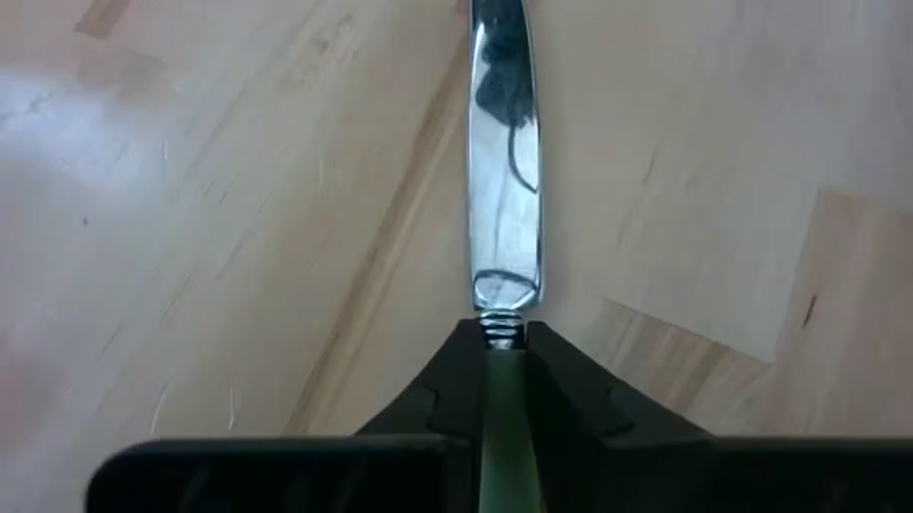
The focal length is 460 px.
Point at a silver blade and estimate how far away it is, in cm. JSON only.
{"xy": [505, 185], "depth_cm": 10.7}
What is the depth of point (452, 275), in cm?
10.8
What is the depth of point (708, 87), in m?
0.113
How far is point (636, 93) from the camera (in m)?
0.114
